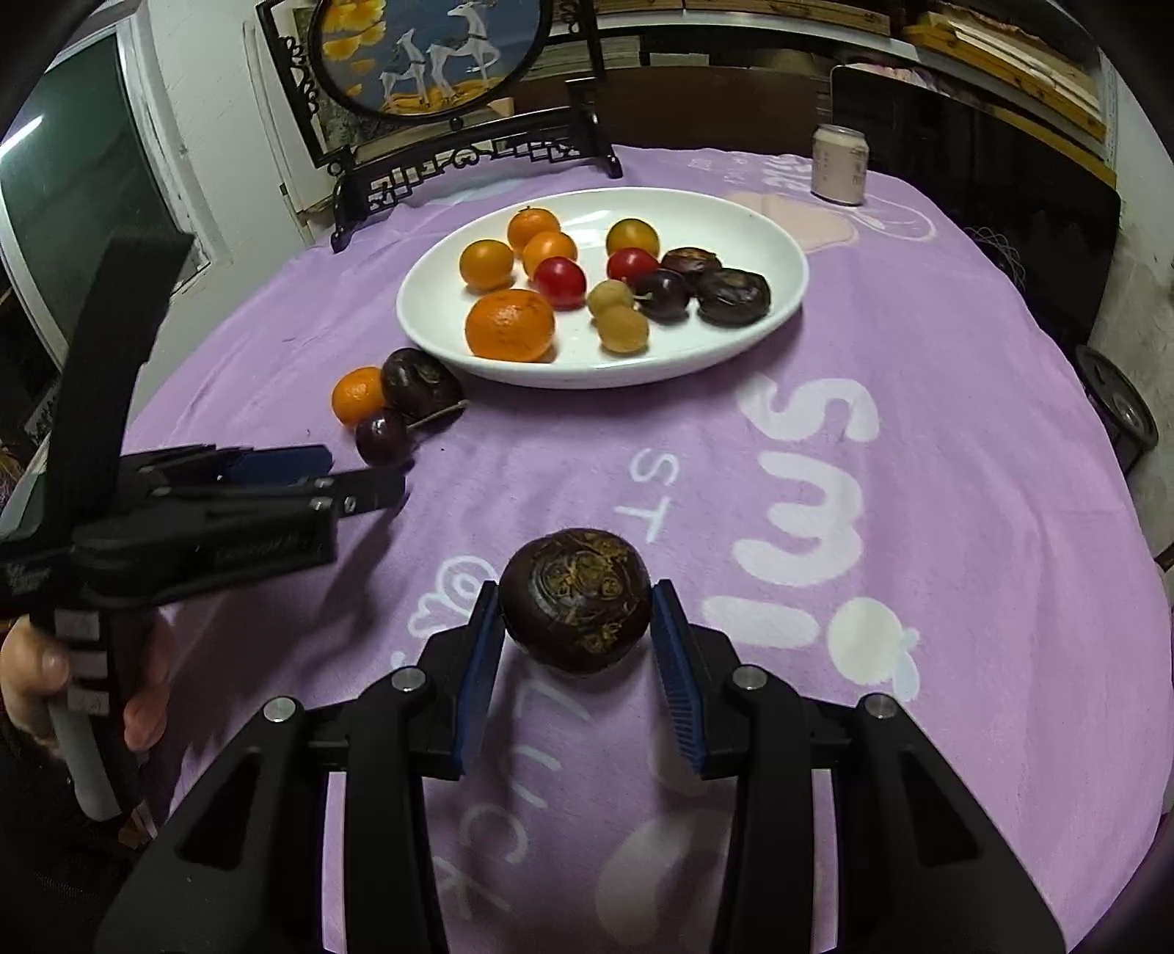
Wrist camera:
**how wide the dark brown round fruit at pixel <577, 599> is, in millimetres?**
39 millimetres, roughly.

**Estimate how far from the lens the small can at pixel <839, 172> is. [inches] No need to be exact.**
Approximately 13 inches.

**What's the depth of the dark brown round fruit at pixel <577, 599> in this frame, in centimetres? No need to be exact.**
The depth is 11 centimetres.

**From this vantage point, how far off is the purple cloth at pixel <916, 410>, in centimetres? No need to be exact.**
Somewhere near 18 centimetres.

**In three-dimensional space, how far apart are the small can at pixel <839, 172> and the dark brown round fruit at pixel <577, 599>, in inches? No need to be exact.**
Straight line: 20 inches.

